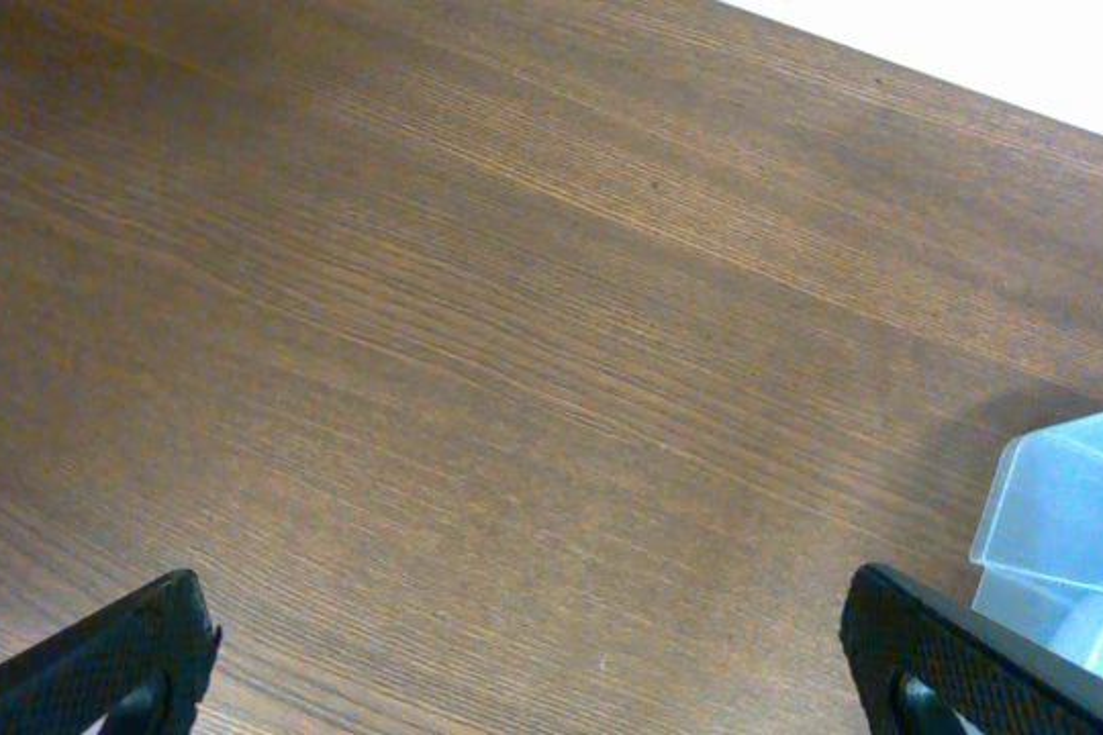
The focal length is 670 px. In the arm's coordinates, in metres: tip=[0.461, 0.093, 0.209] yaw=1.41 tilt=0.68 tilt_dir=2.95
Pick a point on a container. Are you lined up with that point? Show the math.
Container: pixel (1079, 542)
Spot straight below the gripper: (520, 548)
Offset right in the image: about 0.260 m
Offset up in the image: about 0.006 m
Image right, in the arm's axes = (cos(yaw), sin(yaw)) = (cos(1.41), sin(1.41)) = (0.160, 0.987)
Image up, in the arm's axes = (-sin(yaw), cos(yaw)) = (-0.987, 0.160)
Move = offset right * image right + offset up * image up = 0.260 * (0.160, 0.987) + 0.006 * (-0.987, 0.160) = (0.036, 0.258) m
New position = tip + move = (0.461, 0.093) + (0.036, 0.258) = (0.497, 0.351) m
Length of the move = sqrt(0.036^2 + 0.258^2) = 0.260 m
Lined up (within 0.02 m)? 0.260 >= 0.02, so no
